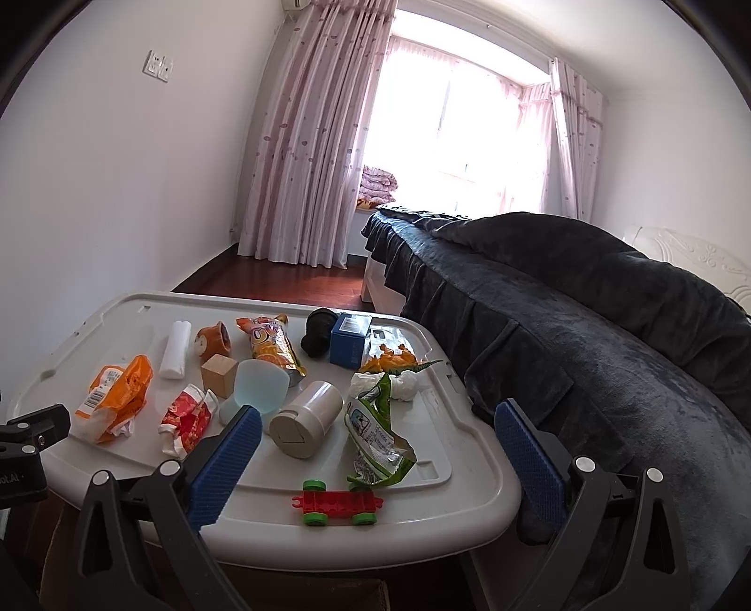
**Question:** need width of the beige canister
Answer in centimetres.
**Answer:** Roughly 4.5 cm

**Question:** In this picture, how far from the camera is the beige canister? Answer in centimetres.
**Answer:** Roughly 23.9 cm

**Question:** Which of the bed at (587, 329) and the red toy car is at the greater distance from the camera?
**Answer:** The bed

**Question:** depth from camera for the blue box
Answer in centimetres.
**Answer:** Roughly 38.8 cm

